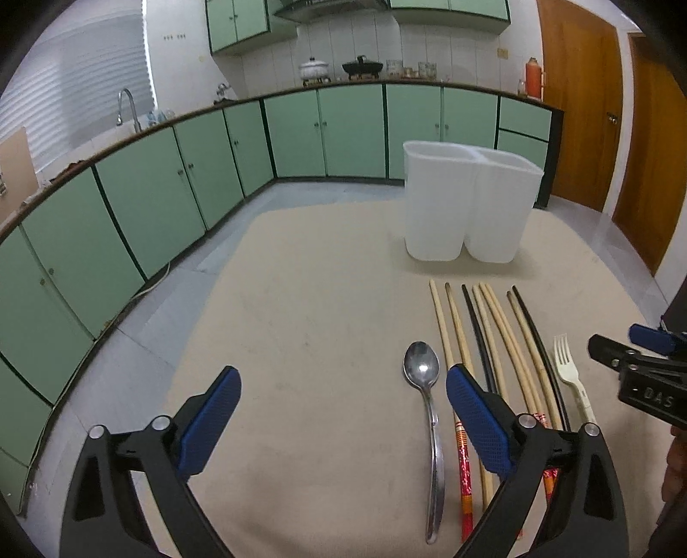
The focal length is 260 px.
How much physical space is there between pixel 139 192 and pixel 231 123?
32.28 inches

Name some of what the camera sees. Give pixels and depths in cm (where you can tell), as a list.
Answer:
- cream plastic fork [572,382]
- beige table [323,321]: 23.8 cm
- metal spoon [425,399]: 17.3 cm
- sink tap [136,121]
- white two-compartment holder [470,206]: 23.8 cm

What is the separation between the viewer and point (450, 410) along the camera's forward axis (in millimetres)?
166

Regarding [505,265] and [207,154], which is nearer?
[505,265]

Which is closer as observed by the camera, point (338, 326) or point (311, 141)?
point (338, 326)

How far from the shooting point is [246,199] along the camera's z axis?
1843 millimetres

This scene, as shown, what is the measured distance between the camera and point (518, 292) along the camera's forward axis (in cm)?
24.2

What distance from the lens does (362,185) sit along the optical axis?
181.8 centimetres

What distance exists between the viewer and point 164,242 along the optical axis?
1151 millimetres

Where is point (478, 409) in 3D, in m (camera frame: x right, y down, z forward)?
(0.048, 0.042, 0.079)

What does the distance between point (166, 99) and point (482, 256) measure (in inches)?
87.52

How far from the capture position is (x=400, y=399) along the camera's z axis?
0.178 m

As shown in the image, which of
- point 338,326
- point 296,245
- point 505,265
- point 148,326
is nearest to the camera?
point 338,326

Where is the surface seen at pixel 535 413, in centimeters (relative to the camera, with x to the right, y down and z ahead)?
(14.5, 9.2, 14.6)

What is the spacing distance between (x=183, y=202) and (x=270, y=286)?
1.308m

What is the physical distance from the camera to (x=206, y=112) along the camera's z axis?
1.137 m

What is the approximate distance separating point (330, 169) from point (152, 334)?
1.622 meters

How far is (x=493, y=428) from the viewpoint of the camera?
68mm
